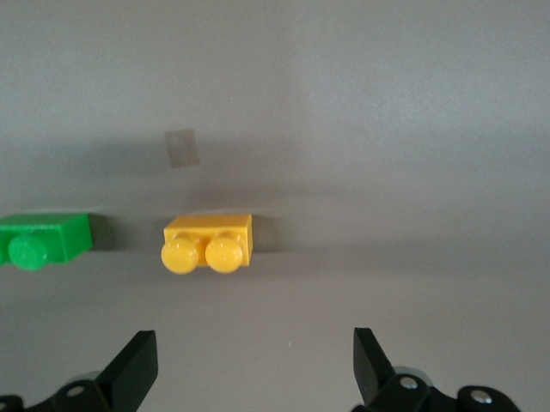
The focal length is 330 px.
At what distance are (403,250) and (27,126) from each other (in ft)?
1.076

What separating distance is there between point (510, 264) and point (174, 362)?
32.3 centimetres

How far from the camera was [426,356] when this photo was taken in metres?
0.318

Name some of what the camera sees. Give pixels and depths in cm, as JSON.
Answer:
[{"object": "glossy green stud brick", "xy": [44, 241], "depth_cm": 23.7}]

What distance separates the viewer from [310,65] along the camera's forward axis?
0.254 m

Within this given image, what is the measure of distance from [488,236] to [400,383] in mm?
236

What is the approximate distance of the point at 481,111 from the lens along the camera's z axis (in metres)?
0.262

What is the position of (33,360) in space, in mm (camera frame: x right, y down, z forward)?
(-236, 146, 319)

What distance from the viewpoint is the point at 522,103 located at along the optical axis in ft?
0.853

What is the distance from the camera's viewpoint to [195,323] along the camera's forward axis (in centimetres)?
30.9

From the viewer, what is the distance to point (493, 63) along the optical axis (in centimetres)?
25.3

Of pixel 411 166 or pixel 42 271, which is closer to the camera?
pixel 411 166

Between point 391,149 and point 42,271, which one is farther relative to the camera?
point 42,271

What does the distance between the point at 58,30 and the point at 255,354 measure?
316 millimetres

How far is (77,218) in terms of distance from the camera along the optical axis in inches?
10.66

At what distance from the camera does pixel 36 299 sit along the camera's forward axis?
303 millimetres

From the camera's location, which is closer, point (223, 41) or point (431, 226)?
point (223, 41)

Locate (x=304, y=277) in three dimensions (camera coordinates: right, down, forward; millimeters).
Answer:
(24, 61, 298)
